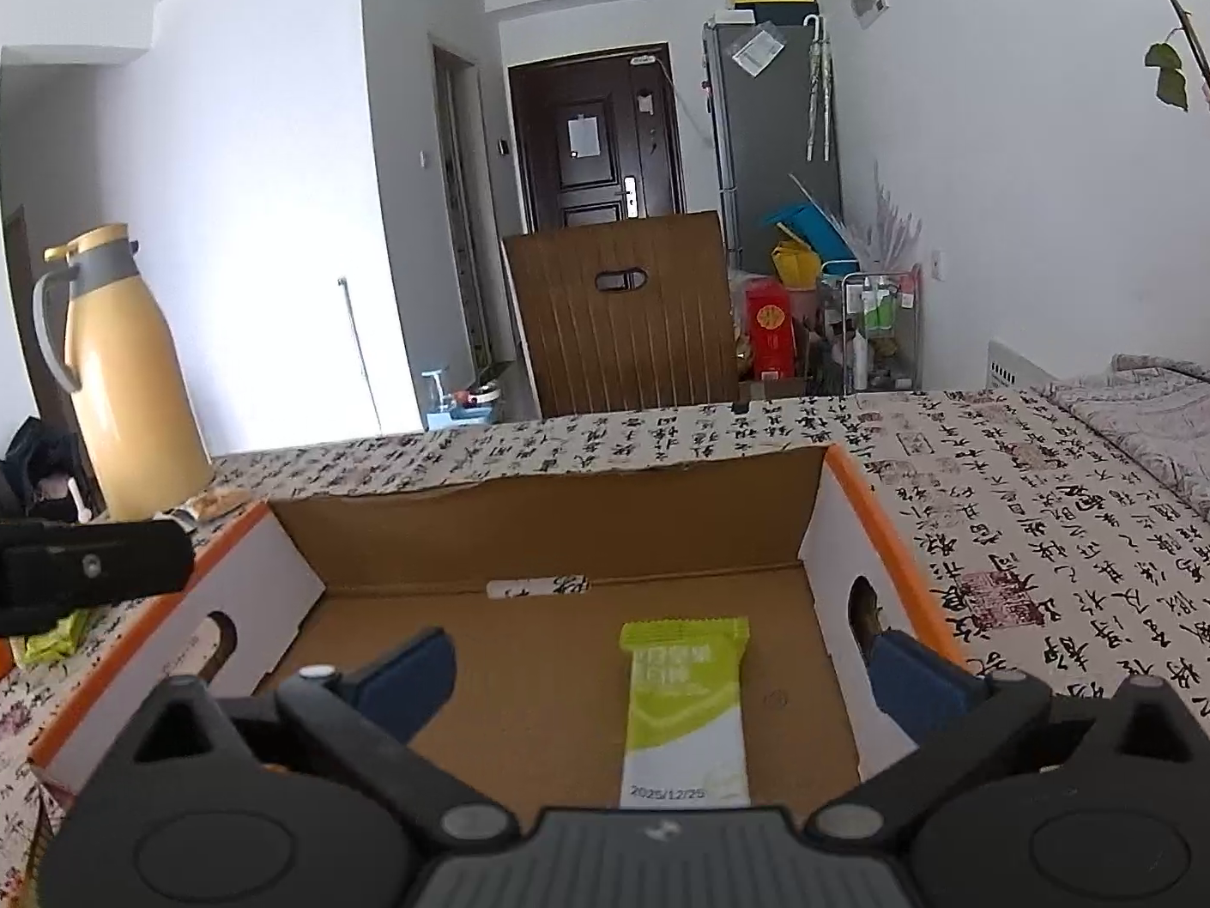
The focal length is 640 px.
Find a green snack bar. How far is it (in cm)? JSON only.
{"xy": [684, 713], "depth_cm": 22.6}
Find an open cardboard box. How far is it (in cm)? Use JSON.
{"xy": [560, 535], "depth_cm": 33.3}
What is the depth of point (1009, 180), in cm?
111.0
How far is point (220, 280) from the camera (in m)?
2.417
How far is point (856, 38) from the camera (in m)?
1.926
